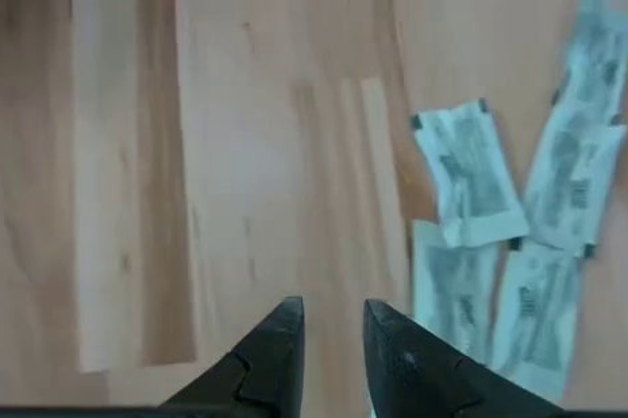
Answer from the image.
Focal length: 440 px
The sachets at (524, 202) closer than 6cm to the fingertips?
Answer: No
